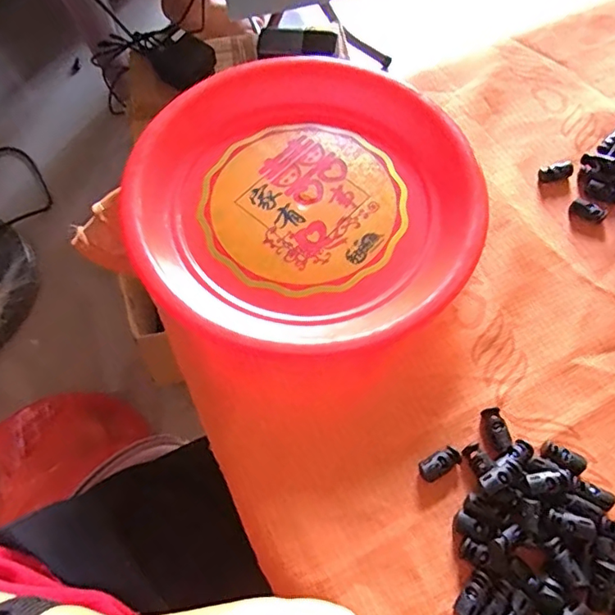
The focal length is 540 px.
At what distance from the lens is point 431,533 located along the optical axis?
33.4 cm

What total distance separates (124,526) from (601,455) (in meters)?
0.345

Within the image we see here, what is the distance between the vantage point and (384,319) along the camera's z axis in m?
0.359

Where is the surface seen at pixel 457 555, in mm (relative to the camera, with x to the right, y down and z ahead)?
(92, 151, 329)

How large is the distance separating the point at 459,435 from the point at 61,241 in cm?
93.5

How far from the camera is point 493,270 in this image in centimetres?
40.8

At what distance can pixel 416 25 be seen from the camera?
3.708 ft

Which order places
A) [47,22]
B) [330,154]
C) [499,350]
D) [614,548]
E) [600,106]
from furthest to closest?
[47,22] → [600,106] → [330,154] → [499,350] → [614,548]

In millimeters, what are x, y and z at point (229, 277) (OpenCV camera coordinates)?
(-56, -22, 388)

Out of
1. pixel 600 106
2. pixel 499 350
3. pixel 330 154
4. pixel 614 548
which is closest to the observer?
pixel 614 548

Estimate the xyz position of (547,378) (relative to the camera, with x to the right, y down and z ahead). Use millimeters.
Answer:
(169, 50, 380)

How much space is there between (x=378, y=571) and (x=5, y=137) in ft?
3.671

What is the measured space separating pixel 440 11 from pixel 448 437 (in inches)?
42.21

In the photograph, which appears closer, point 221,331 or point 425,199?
point 221,331

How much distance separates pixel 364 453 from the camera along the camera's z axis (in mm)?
352

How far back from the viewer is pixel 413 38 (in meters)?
1.148

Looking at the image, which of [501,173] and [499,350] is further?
[501,173]

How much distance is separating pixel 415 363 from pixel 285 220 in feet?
0.467

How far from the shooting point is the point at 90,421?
0.813 meters

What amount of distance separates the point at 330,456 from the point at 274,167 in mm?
225

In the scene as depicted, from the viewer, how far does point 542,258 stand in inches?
16.41

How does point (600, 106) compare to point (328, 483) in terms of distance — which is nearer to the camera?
point (328, 483)

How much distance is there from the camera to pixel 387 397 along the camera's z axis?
0.364 meters
